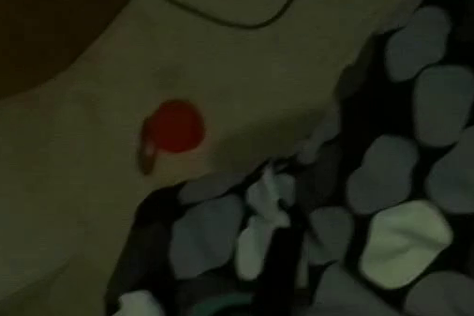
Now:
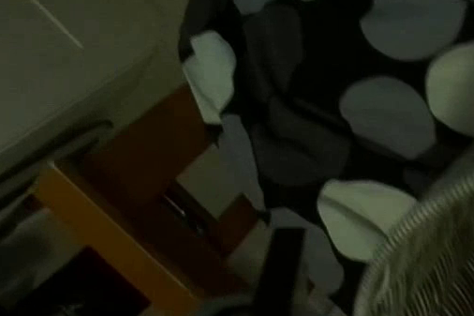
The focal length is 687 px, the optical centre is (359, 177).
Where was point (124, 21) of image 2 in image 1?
[43, 228]
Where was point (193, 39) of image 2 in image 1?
[122, 296]
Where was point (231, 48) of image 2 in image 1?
[163, 310]
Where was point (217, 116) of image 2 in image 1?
out of view
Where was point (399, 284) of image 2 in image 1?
out of view
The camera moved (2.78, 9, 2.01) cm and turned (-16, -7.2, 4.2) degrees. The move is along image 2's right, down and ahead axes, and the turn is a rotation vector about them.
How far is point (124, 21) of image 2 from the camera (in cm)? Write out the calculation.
Same point in image 1: (43, 228)
Lens distortion: small
With the camera's turn undone = (43, 228) rotated by (16, 7.2, -4.2) degrees = (137, 56)
Disparity in y = 56 - 21 = 35 px
Pixels from centre = 56 - 177 = -121 px
Depth = (focal length × move down - pixels from centre × move ahead) / disparity = (687 × 9 - (-121) × 2.01) / 35 = (6183 - (-243.21)) / 35 = 6426.21 / 35 = 183.6 cm
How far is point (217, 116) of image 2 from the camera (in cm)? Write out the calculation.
Same point in image 1: out of view, so can't triangulate
Depth by eye ≈ 76.1 cm
